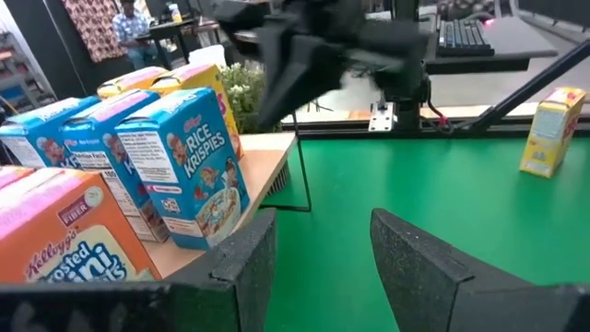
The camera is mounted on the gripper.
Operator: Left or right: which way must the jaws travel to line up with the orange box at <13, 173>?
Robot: left
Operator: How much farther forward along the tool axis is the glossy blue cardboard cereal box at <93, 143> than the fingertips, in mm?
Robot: 119
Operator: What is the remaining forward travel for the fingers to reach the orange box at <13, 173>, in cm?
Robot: 5
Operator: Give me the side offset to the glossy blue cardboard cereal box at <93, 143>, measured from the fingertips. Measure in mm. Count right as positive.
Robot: -165
